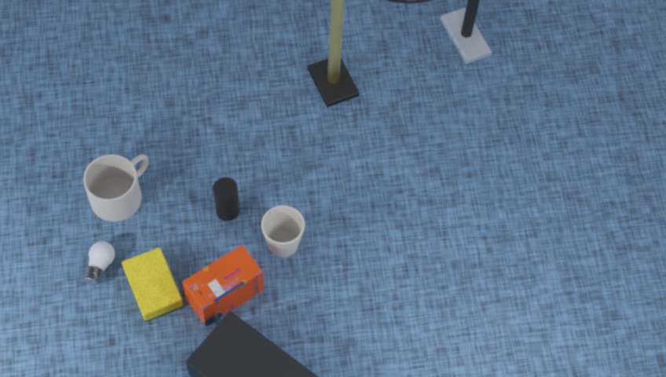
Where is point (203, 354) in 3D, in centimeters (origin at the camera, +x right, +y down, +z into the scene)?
(-20.6, 26.5, 183.0)

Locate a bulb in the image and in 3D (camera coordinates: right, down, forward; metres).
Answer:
[98, 261], at (-0.395, 0.124, 1.933)

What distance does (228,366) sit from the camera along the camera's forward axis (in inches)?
71.72

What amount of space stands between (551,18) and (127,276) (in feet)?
3.174

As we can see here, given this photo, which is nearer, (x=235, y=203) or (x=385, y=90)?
(x=235, y=203)

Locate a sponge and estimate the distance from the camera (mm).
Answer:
(152, 284), 1918 mm

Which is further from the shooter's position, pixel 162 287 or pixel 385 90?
pixel 385 90

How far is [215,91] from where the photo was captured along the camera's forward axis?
7.038 feet

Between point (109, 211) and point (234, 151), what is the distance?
25.6 centimetres

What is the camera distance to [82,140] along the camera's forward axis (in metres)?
2.086

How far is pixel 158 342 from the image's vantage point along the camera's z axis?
6.252ft

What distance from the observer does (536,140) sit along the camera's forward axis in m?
2.116

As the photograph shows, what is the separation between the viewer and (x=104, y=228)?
2003 mm

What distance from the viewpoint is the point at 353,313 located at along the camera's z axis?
6.369 feet

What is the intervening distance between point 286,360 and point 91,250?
1.285 feet

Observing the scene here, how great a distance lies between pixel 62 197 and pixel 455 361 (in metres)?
0.745

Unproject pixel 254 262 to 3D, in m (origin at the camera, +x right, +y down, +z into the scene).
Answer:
(-0.130, 0.123, 1.896)

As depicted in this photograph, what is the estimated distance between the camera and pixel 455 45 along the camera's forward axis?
2213 mm

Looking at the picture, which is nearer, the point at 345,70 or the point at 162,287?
the point at 162,287
